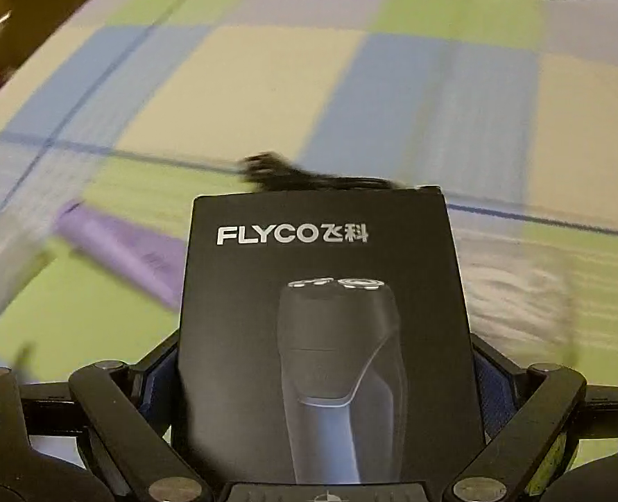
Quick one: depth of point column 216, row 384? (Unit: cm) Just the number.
11.2

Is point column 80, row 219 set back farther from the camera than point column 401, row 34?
nope

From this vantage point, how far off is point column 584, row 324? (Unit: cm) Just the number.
23.1

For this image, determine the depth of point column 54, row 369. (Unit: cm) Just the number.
25.6

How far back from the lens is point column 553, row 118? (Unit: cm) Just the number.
31.4

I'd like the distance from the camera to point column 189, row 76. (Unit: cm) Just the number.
39.9

